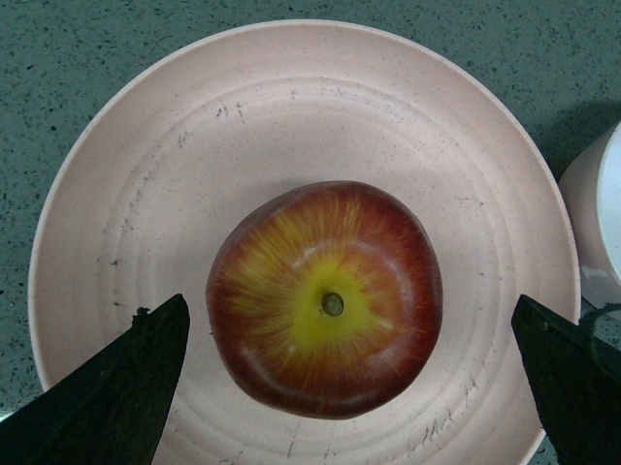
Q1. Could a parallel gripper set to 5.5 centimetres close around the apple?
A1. no

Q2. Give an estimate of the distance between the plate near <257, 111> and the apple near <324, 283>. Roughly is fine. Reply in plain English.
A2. Between the plate near <257, 111> and the apple near <324, 283>, the distance is 11 centimetres.

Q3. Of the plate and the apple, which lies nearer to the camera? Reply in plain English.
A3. Of the plate and the apple, nearest the camera position is the apple.

